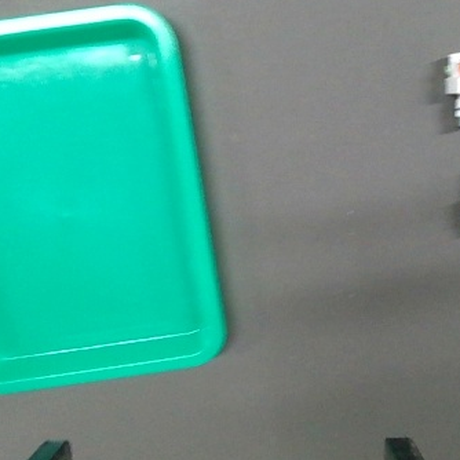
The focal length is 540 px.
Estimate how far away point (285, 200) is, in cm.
51.4
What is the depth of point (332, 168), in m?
0.51
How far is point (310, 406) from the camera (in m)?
0.59
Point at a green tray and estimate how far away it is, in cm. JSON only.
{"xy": [35, 143], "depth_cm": 48.1}
